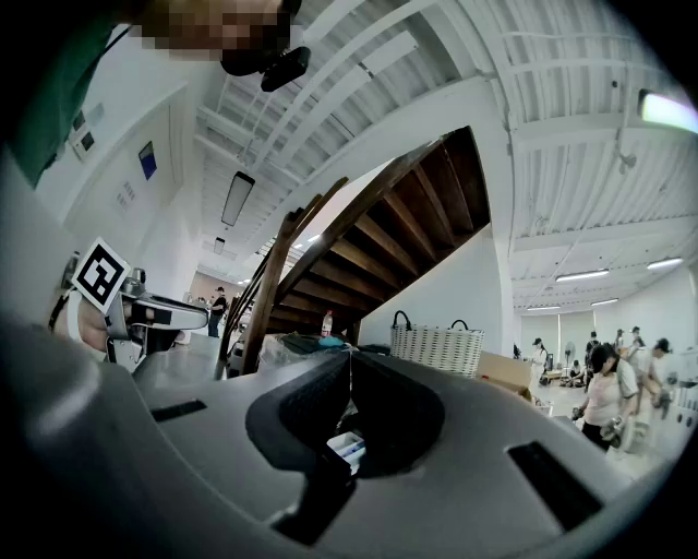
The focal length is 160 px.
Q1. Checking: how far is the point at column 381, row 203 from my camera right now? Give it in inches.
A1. Approximately 45.6 inches.

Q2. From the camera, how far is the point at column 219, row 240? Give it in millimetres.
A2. Approximately 2993 millimetres.

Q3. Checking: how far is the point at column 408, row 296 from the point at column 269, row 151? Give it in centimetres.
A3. Approximately 216.5 centimetres.

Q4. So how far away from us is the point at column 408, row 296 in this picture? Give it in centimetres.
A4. Approximately 207.8 centimetres.

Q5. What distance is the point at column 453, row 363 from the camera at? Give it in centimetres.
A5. Approximately 46.0 centimetres.

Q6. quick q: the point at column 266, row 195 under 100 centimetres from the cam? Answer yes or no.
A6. No.

